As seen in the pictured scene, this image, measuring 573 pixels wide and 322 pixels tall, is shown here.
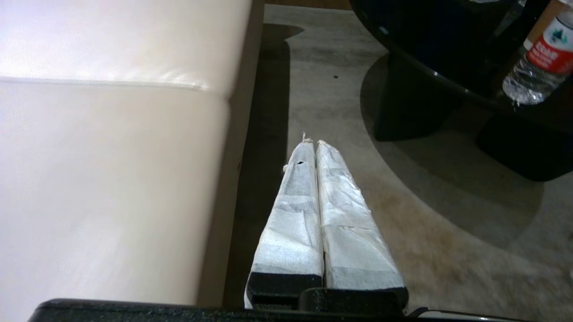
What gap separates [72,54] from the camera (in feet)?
1.627

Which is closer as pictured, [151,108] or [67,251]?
[67,251]

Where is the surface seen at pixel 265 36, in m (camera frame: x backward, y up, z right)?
(-1.363, 0.611, -0.100)

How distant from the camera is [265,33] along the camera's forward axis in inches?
54.30

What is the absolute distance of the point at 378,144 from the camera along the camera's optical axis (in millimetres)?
993

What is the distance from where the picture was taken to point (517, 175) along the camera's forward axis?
949 mm

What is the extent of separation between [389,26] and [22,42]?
27.20 inches

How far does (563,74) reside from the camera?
42.5 cm

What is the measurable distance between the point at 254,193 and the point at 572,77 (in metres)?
0.742

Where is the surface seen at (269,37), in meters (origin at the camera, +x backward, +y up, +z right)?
(-1.361, 0.605, -0.081)

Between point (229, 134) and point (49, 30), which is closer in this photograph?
point (229, 134)

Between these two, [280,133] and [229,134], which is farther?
[280,133]

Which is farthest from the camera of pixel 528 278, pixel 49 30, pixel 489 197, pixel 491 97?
pixel 489 197

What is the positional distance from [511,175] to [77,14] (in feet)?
4.122

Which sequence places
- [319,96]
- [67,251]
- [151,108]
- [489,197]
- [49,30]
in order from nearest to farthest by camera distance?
[67,251], [151,108], [49,30], [489,197], [319,96]

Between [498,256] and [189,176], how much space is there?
2.772 ft

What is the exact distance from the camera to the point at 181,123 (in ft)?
1.357

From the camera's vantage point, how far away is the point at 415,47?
56.3 cm

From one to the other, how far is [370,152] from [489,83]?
47.8cm

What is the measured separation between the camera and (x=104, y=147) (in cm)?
37.2

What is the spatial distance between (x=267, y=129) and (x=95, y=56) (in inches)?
22.62

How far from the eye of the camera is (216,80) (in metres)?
0.484

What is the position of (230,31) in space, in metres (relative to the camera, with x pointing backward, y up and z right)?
(-0.564, 0.263, -0.110)
